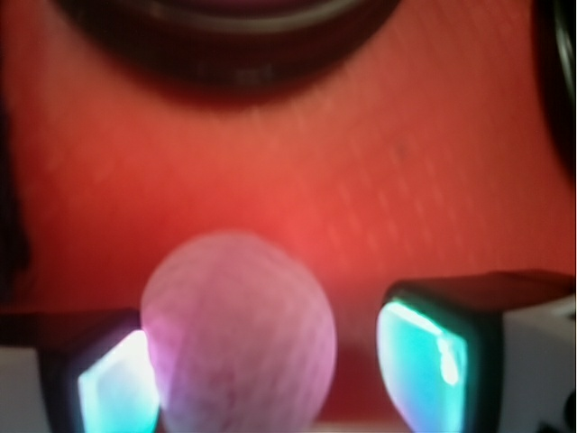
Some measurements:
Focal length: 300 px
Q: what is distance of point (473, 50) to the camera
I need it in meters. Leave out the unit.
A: 0.084
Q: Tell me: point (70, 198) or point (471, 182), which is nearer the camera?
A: point (70, 198)
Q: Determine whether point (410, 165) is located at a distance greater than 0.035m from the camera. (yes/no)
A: Yes
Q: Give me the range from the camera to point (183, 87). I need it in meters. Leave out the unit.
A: 0.068
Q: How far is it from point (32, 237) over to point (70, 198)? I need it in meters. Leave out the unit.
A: 0.013
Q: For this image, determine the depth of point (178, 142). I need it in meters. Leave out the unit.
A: 0.069
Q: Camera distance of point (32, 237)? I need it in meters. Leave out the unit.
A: 0.064
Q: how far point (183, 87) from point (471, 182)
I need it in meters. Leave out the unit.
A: 0.087
